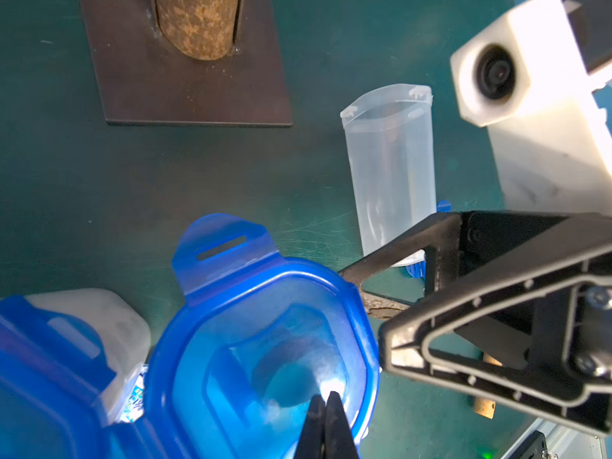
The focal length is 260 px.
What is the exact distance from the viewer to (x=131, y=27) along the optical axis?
212 millimetres

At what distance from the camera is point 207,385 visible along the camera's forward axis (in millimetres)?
81

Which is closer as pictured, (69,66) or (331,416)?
(331,416)

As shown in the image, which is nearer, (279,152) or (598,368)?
(598,368)

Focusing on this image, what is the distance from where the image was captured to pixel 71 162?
193 millimetres

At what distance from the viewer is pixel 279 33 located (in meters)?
0.259

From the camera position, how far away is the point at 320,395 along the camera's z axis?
86 mm

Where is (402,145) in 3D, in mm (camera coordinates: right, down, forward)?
(78, -62, 210)

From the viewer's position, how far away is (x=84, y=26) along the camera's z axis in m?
0.203

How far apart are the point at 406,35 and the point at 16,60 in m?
0.351

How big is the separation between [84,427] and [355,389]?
8.4 centimetres

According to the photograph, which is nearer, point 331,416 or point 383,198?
point 331,416

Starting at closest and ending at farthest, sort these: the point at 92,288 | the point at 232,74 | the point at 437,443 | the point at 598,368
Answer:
the point at 598,368 → the point at 92,288 → the point at 232,74 → the point at 437,443

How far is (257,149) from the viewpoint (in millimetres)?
241

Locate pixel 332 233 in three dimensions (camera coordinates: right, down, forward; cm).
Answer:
(2.8, 0.5, 26.2)

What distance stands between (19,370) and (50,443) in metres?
0.020

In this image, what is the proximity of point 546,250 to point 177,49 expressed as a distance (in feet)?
0.861

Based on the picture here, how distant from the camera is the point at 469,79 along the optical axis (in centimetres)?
10.0

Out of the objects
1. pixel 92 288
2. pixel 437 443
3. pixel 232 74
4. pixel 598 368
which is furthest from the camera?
pixel 437 443

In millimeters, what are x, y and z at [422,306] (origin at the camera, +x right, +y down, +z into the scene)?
(40, 25, 84)

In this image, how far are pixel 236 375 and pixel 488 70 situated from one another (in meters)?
0.134

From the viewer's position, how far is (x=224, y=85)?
0.232m

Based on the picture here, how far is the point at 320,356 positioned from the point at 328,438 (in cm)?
2.7
